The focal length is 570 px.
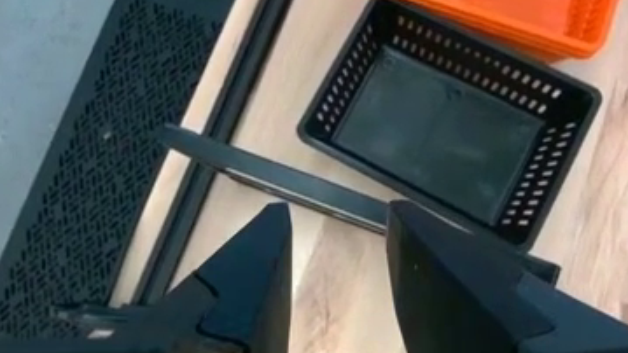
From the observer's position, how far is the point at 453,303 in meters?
0.076

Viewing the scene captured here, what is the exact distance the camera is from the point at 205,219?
1.514ft

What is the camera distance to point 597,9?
0.364 m

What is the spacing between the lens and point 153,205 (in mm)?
460

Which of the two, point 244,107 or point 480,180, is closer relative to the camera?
point 480,180

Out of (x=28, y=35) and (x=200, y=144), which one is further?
(x=28, y=35)

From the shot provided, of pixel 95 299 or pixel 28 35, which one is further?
pixel 28 35

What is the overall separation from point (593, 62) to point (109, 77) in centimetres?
60.9

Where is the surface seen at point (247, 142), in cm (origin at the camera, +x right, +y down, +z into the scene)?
(-5.0, -2.6, 42.3)

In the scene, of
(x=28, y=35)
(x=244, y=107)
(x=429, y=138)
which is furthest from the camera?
(x=28, y=35)

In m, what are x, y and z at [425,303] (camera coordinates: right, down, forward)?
(0.016, 0.019, 0.087)

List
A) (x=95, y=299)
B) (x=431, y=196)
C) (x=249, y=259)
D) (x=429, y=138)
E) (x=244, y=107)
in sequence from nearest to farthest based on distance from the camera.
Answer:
1. (x=249, y=259)
2. (x=431, y=196)
3. (x=429, y=138)
4. (x=244, y=107)
5. (x=95, y=299)

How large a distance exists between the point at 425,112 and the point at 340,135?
0.211ft

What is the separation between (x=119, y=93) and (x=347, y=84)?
1.594ft

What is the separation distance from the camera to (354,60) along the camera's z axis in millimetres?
383

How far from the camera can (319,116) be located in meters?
0.375

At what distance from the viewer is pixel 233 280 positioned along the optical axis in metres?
0.074

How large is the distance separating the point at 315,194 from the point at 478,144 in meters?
0.179

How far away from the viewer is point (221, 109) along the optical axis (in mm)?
456

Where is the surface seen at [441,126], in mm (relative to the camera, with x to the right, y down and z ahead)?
(91, -37, 413)

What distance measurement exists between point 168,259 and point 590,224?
32.4 cm

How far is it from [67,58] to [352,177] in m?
1.240

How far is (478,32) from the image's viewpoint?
36.8 cm
